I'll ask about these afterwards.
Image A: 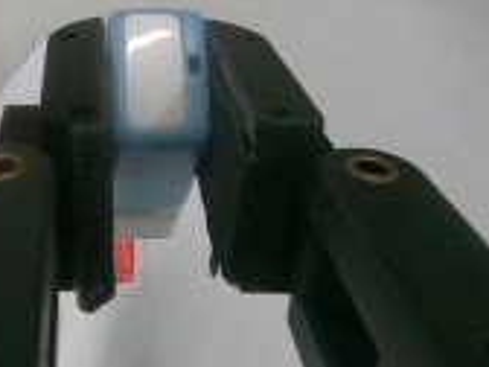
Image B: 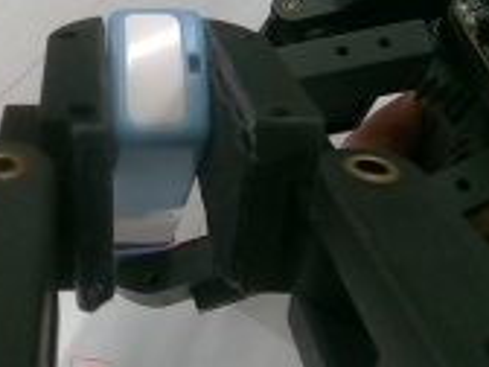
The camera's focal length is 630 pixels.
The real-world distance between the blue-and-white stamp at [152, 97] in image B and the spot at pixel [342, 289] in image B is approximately 4.0 centimeters.
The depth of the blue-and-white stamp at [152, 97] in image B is 9.9 centimeters.
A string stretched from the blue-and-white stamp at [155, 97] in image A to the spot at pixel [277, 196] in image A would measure 2.6 centimeters.
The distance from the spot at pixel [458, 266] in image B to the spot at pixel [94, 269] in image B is 4.7 centimeters.
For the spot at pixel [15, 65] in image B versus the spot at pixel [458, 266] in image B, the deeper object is the spot at pixel [15, 65] in image B.
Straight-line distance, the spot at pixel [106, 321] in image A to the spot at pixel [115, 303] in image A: 0.5 centimeters.
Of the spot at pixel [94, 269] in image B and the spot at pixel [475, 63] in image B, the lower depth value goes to the spot at pixel [94, 269] in image B.
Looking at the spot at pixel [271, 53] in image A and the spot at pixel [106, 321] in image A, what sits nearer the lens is the spot at pixel [271, 53] in image A.
